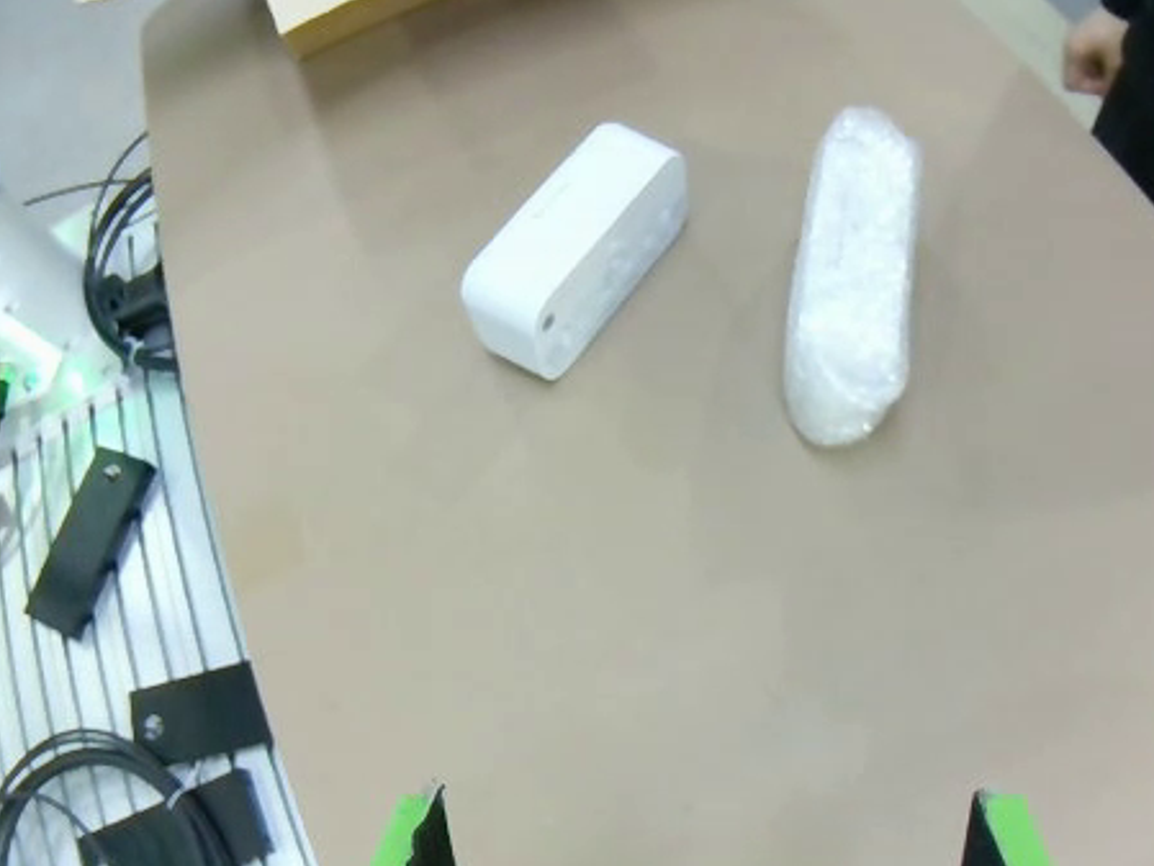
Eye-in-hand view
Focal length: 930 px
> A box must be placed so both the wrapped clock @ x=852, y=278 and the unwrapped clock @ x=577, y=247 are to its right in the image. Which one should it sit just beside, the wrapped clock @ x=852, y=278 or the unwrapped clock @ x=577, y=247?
The unwrapped clock
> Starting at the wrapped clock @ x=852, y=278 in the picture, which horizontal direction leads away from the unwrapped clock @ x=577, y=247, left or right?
Right
